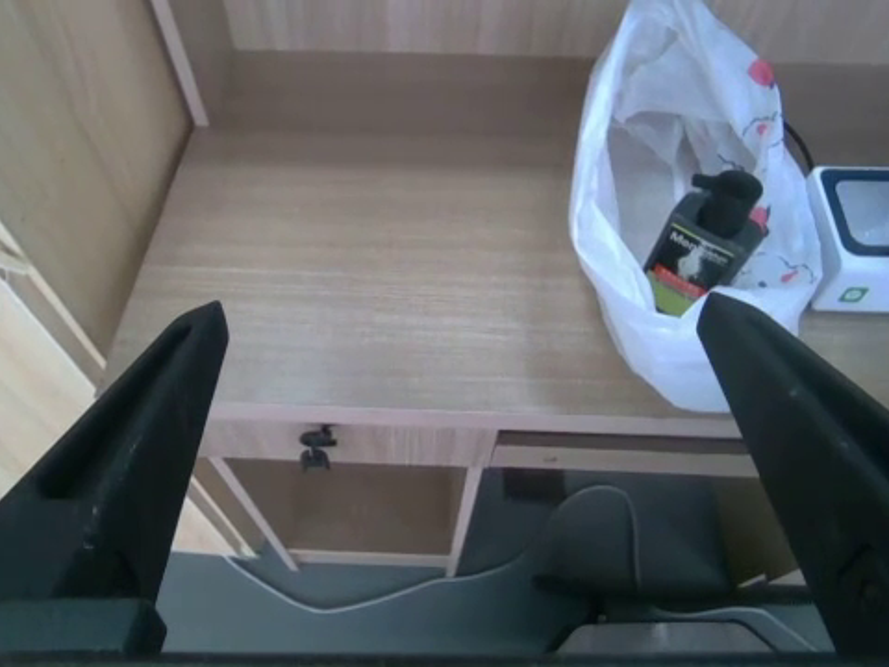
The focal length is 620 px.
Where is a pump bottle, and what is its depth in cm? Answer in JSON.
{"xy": [701, 234], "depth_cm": 43.1}
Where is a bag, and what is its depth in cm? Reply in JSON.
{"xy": [638, 295], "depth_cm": 38.3}
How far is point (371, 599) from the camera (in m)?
1.043
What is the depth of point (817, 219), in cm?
50.0
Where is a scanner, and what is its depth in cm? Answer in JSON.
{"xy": [873, 269], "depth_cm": 46.9}
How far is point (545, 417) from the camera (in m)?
0.458
